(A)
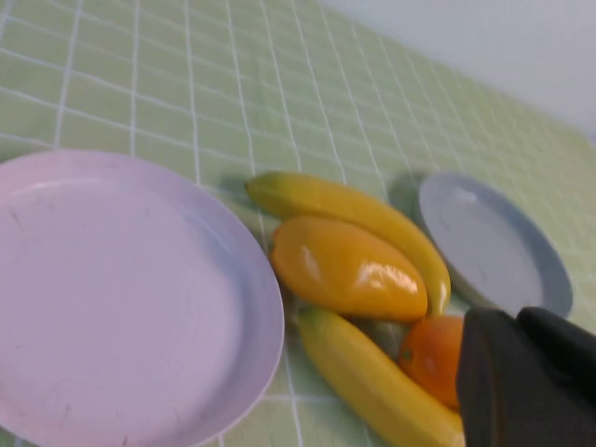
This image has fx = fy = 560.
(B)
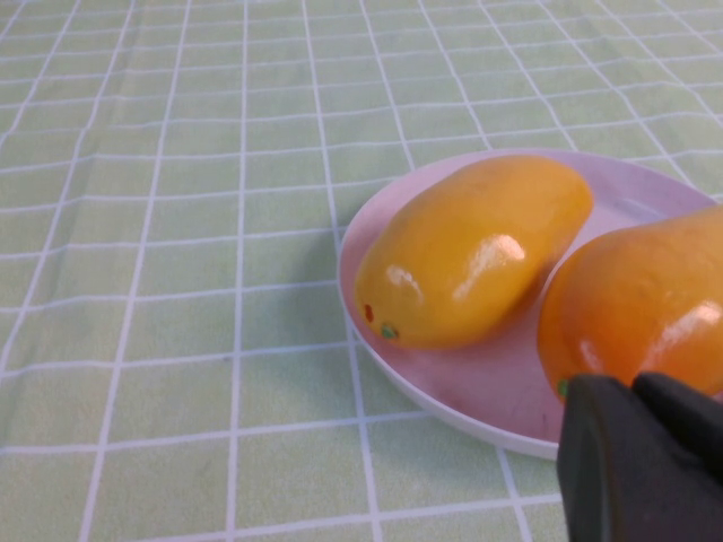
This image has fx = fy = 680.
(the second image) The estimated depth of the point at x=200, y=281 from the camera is 0.32 m.
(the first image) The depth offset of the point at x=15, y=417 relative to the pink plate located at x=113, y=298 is -0.07 m.
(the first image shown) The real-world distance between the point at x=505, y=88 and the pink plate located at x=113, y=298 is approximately 0.78 m.
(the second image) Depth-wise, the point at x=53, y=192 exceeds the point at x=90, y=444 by 0.12 m.
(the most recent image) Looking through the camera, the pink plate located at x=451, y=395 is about 0.26 m away.
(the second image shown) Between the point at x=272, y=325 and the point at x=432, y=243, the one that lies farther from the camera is the point at x=272, y=325.
